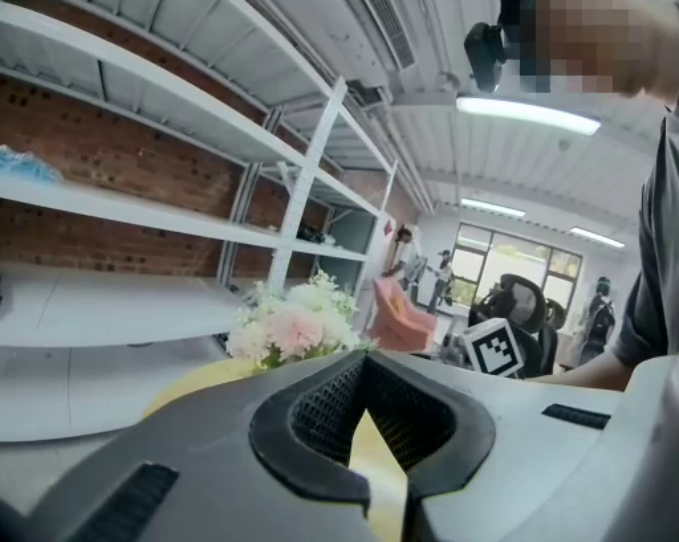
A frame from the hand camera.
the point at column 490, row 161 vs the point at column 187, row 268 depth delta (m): 1.07
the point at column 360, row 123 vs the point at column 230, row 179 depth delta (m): 0.85
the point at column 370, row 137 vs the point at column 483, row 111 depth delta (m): 1.22
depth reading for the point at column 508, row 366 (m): 0.18
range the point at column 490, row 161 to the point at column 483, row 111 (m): 1.62
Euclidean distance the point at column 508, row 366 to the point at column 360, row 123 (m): 2.71
